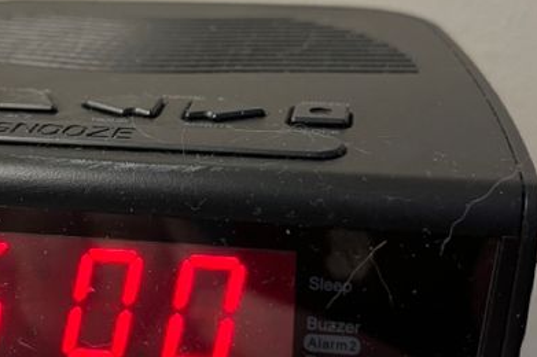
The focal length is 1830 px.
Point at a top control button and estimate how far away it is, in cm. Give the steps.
Pixel: (220, 111)
Opposite edges: (184, 111), (264, 111)
Apparent size = 264 − 184 = 80 px
True size ≈ 1.1 cm
Distance = focal length × true size ÷ apparent size = 1830 × 1.1 ÷ 80 = 25.2 cm
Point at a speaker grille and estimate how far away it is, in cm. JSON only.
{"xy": [154, 43], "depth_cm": 29.5}
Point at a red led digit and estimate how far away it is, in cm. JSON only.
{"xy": [81, 306], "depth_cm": 23.3}
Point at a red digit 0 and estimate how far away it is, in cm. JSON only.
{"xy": [221, 323], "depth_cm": 23.0}
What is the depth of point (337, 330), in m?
0.228
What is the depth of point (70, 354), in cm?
23.5
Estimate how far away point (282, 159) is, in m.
0.227
